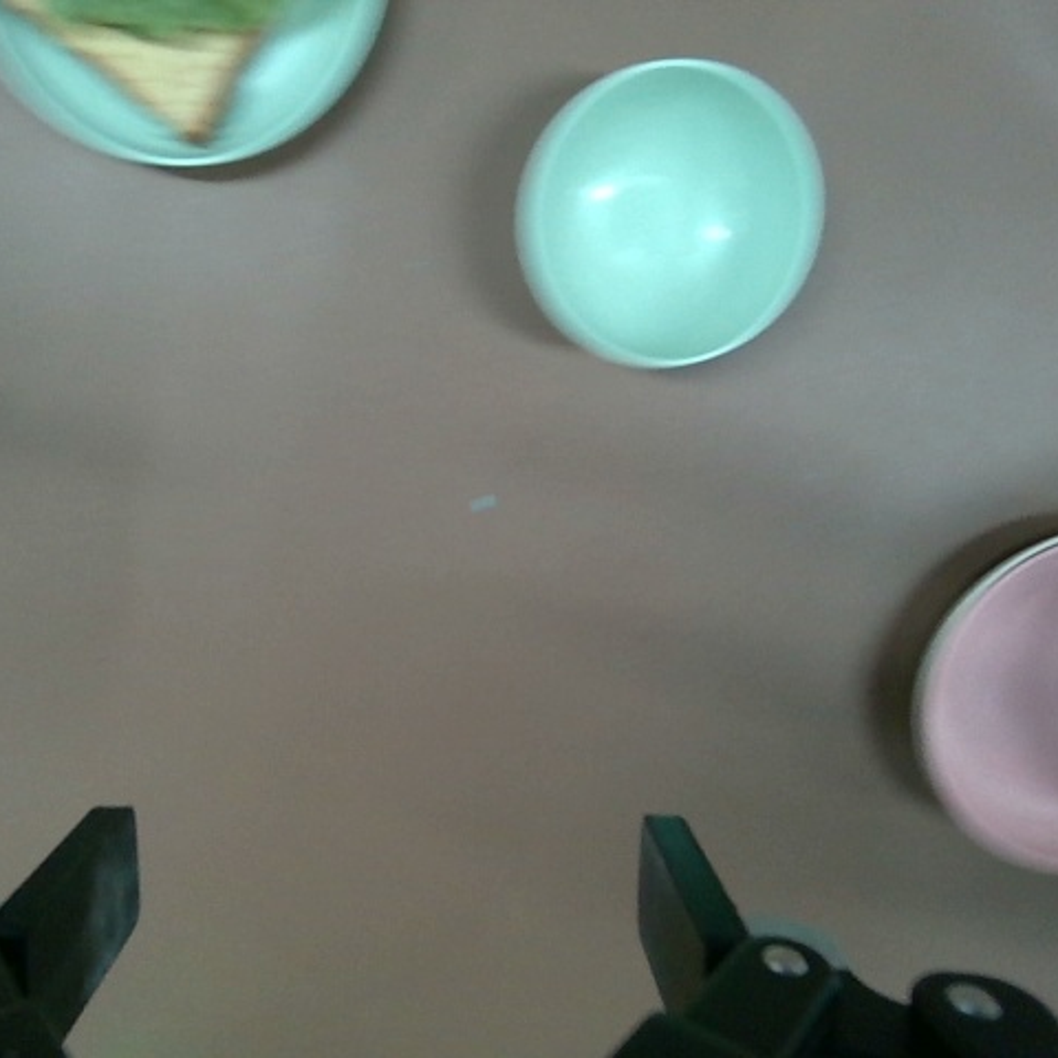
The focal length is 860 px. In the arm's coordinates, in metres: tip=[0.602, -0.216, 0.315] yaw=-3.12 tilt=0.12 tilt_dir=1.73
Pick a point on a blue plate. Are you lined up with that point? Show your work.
Blue plate: pixel (311, 54)
Spot straight below the gripper: (415, 527)
Offset right in the image ≈ -0.045 m
Offset up in the image ≈ 0.241 m
Image right, in the arm's axes = (cos(yaw), sin(yaw)) = (cos(-3.12), sin(-3.12)) = (-1.000, -0.022)
Image up, in the arm's axes = (-sin(yaw), cos(yaw)) = (0.022, -1.000)
Move = offset right · image right + offset up · image up = -0.045 · (-1.000, -0.022) + 0.241 · (0.022, -1.000) = (0.050, -0.240) m
Target = tip + move = (0.602, -0.216) + (0.050, -0.240) = (0.652, -0.456) m
Length of the move = √(0.050² + (-0.240)²) = 0.245 m
Lined up (within 0.02 m)? 0.245 ≥ 0.02, so no
